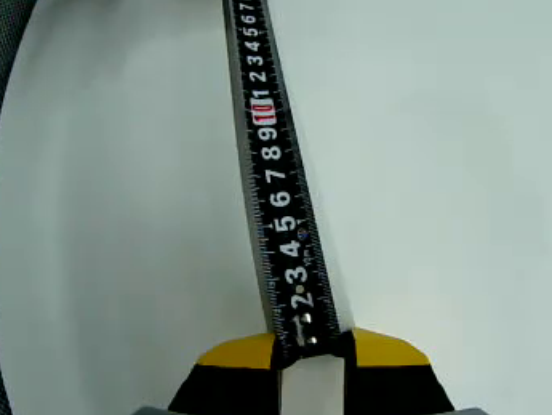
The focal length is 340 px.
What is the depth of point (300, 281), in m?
0.11
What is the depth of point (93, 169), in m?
0.15
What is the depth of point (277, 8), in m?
0.18
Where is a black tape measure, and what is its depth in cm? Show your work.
Position in the image: (282, 221)
Endpoints: (241, 169), (299, 156)
Size in pixels = √((299 − 241)² + (169 − 156)²) = 59 px
Actual size ≈ 2.3 cm
Distance = focal length × actual size / size in pixels = 340 × 2.3 / 59 = 13.3 cm
